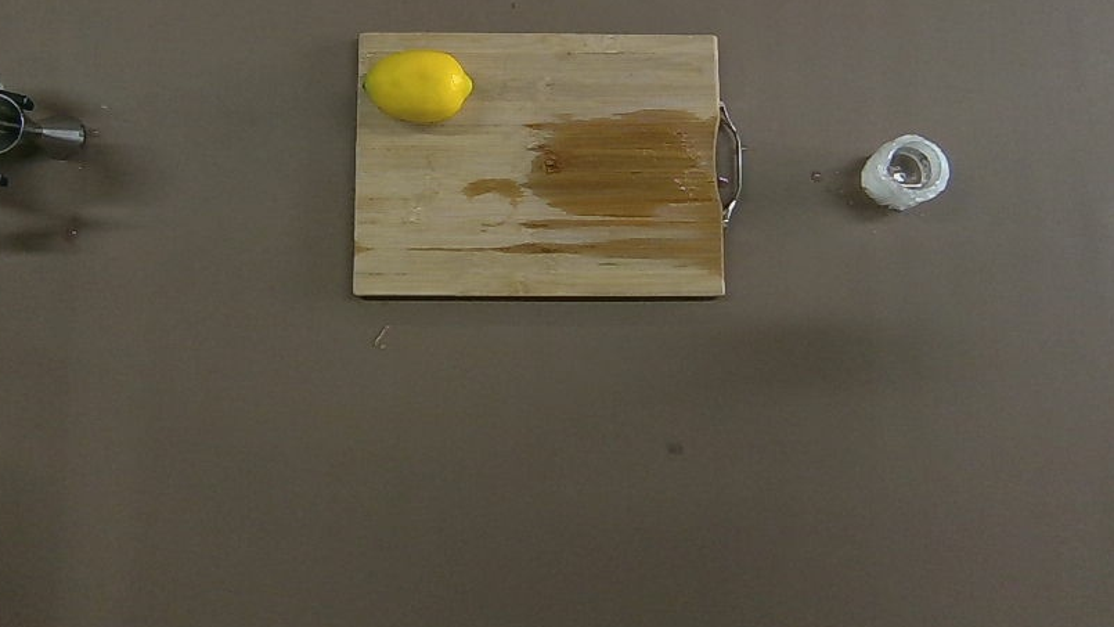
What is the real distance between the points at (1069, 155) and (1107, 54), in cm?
10.5
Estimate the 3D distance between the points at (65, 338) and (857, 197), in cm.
73.4
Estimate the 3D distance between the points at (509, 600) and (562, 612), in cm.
4.7
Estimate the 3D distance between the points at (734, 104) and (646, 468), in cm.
34.4
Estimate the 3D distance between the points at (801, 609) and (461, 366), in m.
0.366
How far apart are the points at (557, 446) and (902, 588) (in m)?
0.329
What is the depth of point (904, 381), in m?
0.859
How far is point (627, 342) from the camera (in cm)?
86.1
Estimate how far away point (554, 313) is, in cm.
86.3
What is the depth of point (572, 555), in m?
0.835
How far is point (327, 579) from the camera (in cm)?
82.7
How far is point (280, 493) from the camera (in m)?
0.839
